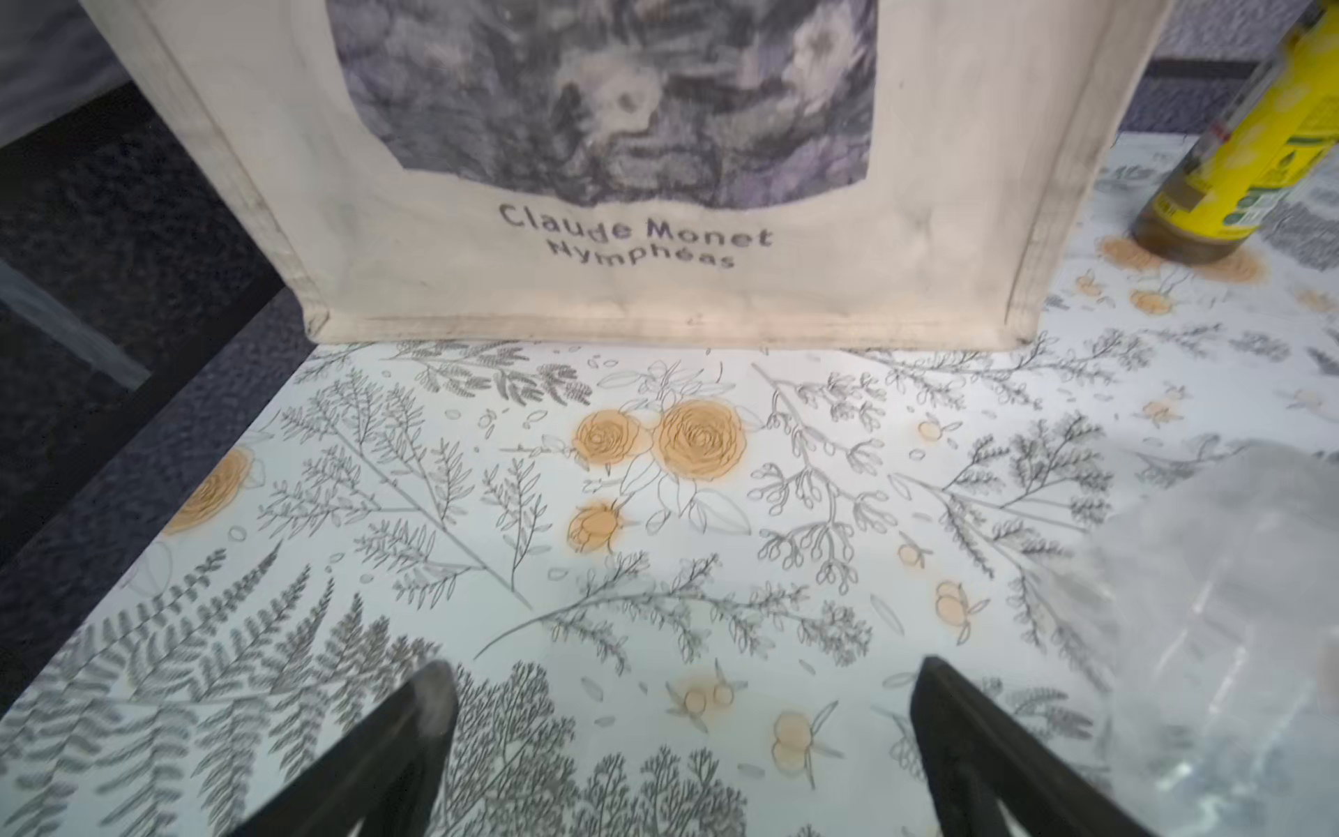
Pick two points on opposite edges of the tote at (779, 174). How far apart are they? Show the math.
Real size ≈ 32.6 cm
Edges: (206, 174), (1093, 174)
Size in pixels = 1093 - 206 = 887 px
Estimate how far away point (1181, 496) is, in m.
0.18
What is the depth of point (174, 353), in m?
0.22
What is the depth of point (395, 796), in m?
0.08
